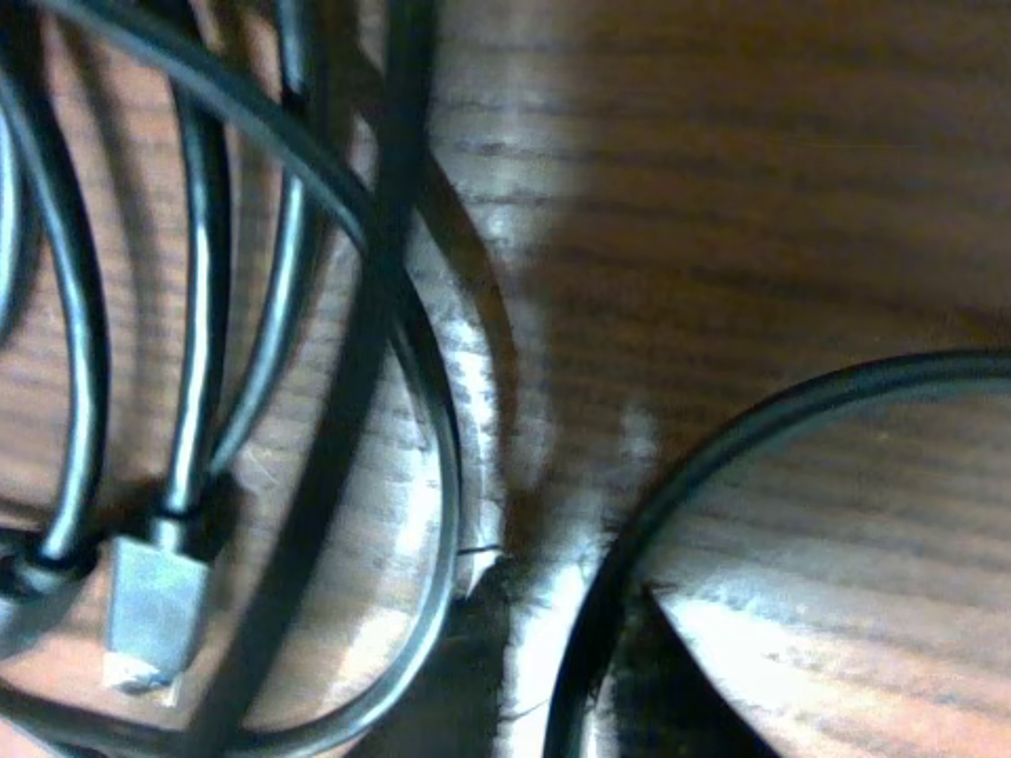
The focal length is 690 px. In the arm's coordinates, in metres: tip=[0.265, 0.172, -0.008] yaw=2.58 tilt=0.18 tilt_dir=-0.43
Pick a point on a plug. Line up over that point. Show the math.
Plug: at (26, 599)
Going straight down, the gripper lands at: (550, 603)
Gap right in the image ≈ -0.079 m
Gap up in the image ≈ -0.002 m
Image right, in the arm's axes = (cos(yaw), sin(yaw)) = (cos(2.58), sin(2.58)) = (-0.846, 0.533)
Image up, in the arm's axes = (-sin(yaw), cos(yaw)) = (-0.533, -0.846)
Move = gap right · image right + gap up · image up = -0.079 · (-0.846, 0.533) + (-0.002) · (-0.533, -0.846) = (0.068, -0.040) m
Goal = tip + move = (0.265, 0.172) + (0.068, -0.040) = (0.333, 0.132) m
Distance to move = √(0.068² + (-0.040)²) = 0.079 m
Already lined up (within 0.02 m)? 0.079 ≥ 0.02, so no
